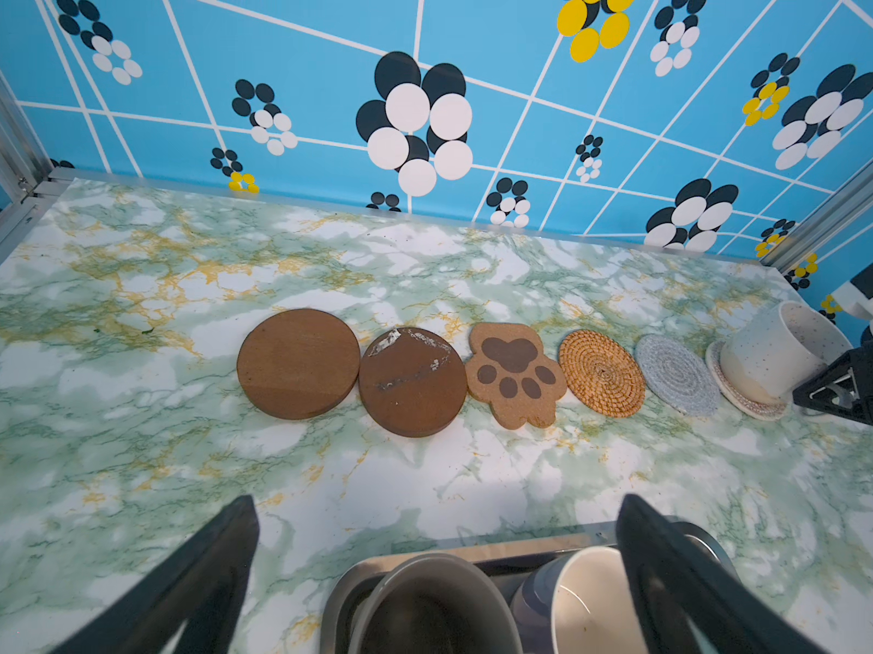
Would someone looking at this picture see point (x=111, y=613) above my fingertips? no
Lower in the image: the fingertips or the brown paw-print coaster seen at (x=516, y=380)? the fingertips
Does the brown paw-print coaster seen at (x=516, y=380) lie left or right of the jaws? right
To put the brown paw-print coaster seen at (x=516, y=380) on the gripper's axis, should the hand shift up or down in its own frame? down
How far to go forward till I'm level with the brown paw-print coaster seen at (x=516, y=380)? around 0.258 m
